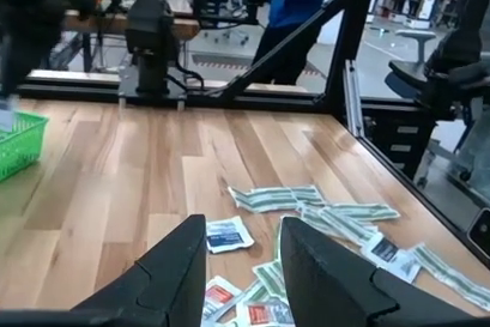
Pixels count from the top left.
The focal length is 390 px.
Knock the white packet seen at 228,234 into the green-and-white strip packet seen at 475,292: which way does the green-and-white strip packet seen at 475,292 go on camera, right or left?
Right

Suppose the white packet seen at 228,234 gets carried past the green-and-white strip packet seen at 475,292 to its far side. Would it go right or left across the image?
Right

Which of the green-and-white strip packet seen at 475,292 or the white packet seen at 228,234 survives longer if the picture is cropped downward from its top?
The green-and-white strip packet

